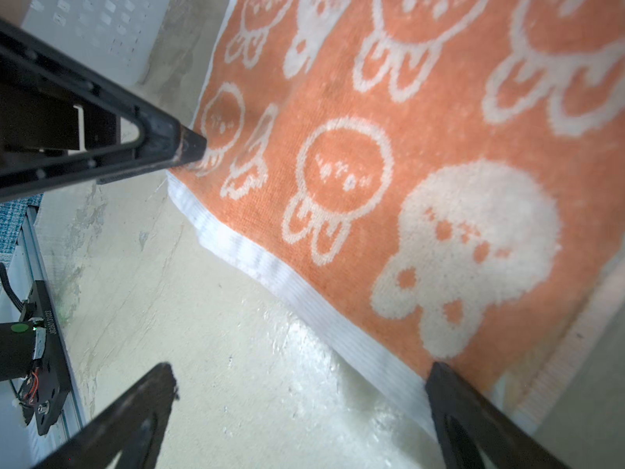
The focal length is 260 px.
Estimate how far from the lens point <422, 432> is. Answer in centimetres. Digits only.
=> 10.2
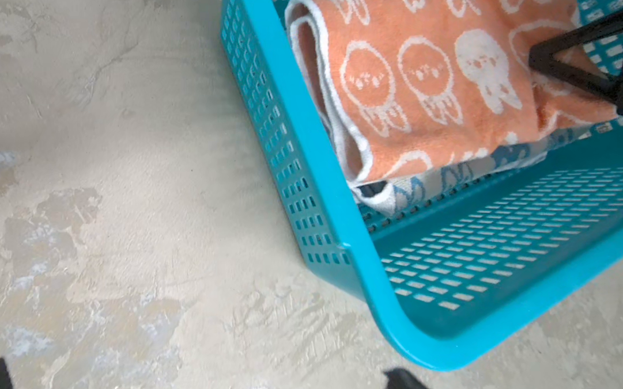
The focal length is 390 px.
Estimate how far from the lens point <459, 154> is. Answer in centimetres. Digits only.
=> 30.4
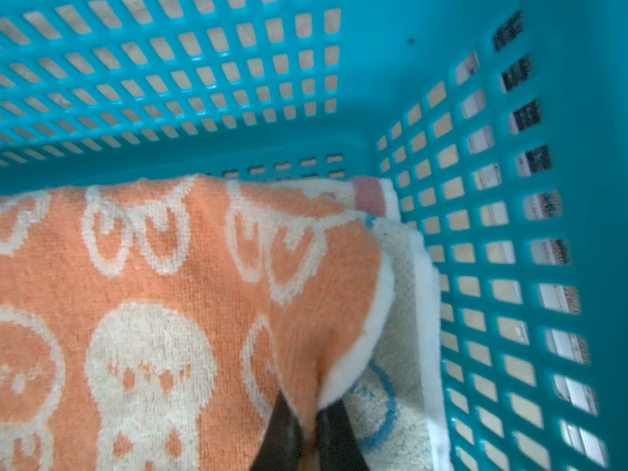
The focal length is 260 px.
Estimate how far from the lens point <357, 375> is. Answer in centimetres. Digits only.
=> 7.1
